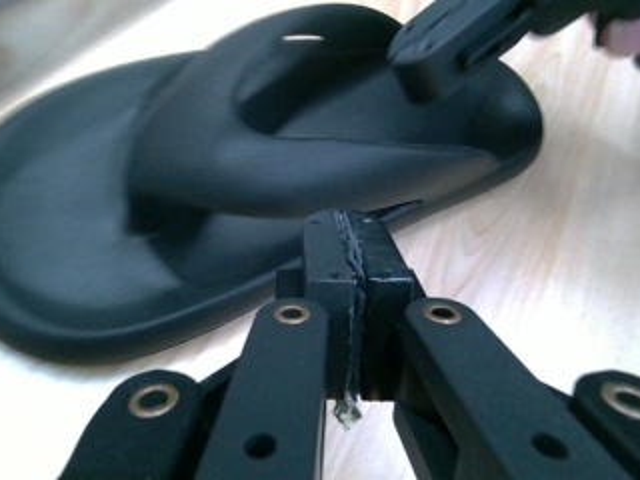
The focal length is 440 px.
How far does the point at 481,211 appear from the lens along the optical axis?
234 mm

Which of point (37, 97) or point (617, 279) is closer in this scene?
point (37, 97)

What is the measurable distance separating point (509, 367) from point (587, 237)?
0.234 metres

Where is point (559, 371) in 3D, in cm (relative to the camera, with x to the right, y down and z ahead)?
(11.1, 6.1, 20.7)

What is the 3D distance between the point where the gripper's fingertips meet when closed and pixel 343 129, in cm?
10.2

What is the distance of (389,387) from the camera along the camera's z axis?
0.274ft

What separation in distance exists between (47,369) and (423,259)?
158mm

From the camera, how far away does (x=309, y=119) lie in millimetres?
194

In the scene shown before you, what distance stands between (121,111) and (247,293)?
0.089 meters

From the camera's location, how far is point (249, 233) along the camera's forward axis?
168 mm

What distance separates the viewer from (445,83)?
0.478 ft

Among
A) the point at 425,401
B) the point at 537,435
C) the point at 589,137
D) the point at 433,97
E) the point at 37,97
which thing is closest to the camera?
the point at 537,435

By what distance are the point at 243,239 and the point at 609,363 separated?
18.9cm

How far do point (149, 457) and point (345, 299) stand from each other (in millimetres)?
39

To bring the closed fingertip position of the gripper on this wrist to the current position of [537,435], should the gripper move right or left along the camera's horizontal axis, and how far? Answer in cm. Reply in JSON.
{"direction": "right", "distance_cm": 2.1}

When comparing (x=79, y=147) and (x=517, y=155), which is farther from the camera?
(x=517, y=155)

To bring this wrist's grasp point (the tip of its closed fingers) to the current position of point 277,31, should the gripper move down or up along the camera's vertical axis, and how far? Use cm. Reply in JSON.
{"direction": "up", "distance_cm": 8.2}

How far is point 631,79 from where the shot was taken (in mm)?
359

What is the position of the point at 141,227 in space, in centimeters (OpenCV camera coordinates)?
(-6.5, -0.5, 15.5)

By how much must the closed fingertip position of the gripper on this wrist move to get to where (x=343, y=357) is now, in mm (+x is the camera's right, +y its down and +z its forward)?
(0, 19, -33)

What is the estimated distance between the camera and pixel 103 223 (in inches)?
5.96

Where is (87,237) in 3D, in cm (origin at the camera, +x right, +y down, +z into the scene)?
(-8.2, -0.1, 14.7)

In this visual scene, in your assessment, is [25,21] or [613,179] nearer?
[25,21]

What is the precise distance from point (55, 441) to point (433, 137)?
0.196 m

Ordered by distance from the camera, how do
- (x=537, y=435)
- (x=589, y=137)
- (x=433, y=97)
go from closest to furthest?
(x=537, y=435) → (x=433, y=97) → (x=589, y=137)

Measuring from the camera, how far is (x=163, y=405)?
5.6 cm

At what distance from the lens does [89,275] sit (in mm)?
141
